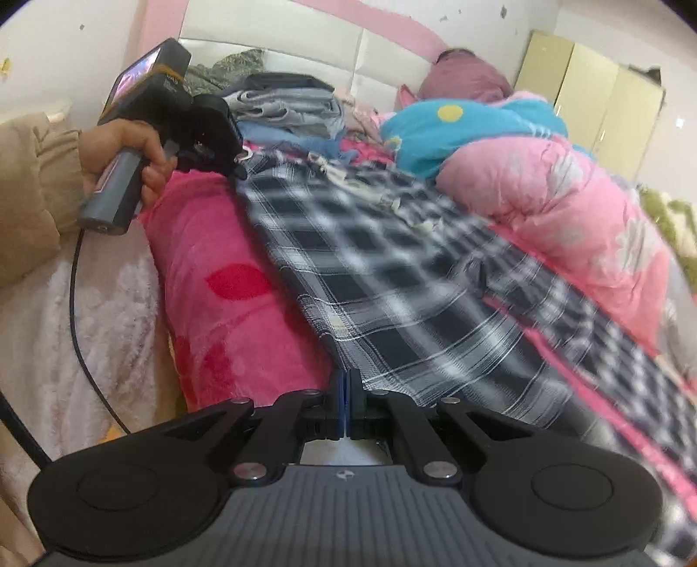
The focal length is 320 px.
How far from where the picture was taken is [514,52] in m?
1.57

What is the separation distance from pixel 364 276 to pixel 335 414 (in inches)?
7.47

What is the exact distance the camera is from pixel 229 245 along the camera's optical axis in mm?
269

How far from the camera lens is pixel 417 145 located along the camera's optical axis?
2.072 feet

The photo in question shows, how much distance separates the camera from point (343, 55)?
3.083ft

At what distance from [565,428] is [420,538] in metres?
0.21

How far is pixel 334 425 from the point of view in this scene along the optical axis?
0.312 ft

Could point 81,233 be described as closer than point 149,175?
Yes

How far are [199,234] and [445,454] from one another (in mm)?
277

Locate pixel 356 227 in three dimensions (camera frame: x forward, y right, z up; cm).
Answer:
(34.0, 1.1, 7.4)

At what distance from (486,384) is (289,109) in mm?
536

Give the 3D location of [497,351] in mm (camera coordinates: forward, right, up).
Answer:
(237, 120, -43)

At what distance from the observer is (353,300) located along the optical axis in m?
0.25

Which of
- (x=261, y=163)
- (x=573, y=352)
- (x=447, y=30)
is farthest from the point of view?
(x=447, y=30)

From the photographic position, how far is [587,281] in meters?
0.48

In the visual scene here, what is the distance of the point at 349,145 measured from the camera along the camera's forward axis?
770 mm

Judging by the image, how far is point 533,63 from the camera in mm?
1595

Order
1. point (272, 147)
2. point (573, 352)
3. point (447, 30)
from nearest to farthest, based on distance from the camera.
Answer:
point (573, 352) < point (272, 147) < point (447, 30)

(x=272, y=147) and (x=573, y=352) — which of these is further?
(x=272, y=147)

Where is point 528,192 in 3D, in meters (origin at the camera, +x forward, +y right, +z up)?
(0.521, 0.340, 0.196)

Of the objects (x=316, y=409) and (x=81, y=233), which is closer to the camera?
(x=316, y=409)

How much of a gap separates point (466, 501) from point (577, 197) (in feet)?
1.99

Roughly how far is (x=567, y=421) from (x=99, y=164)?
39.9 cm
